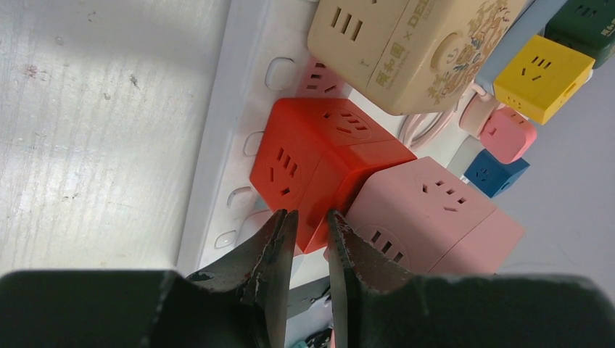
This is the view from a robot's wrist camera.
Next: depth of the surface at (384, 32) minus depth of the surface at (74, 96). About -22mm.
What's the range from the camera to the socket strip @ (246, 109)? About 164mm.
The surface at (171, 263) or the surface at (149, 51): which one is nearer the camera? The surface at (149, 51).
